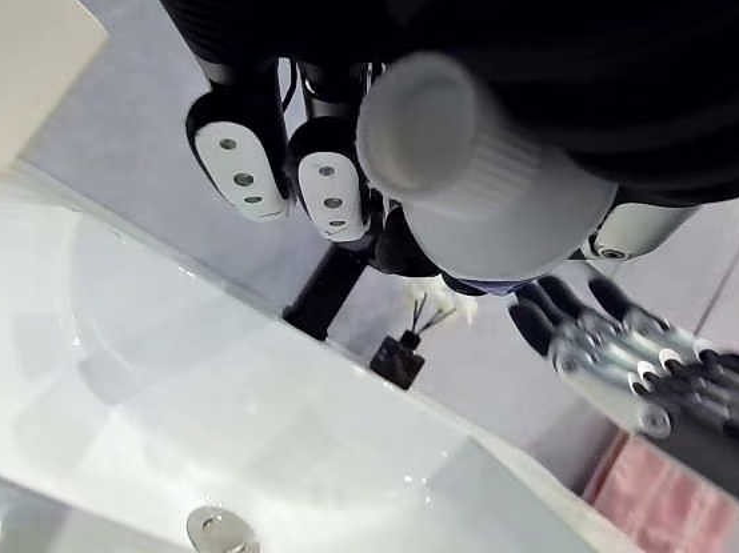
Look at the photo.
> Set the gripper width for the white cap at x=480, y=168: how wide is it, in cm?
4.5
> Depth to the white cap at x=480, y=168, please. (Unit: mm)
62
